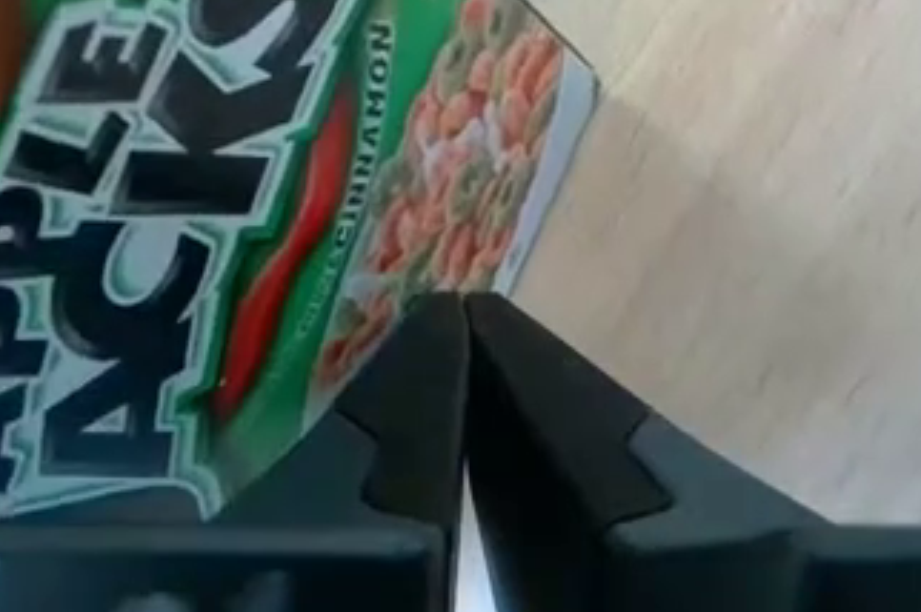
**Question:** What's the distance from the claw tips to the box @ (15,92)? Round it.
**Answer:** That's about 6 cm.

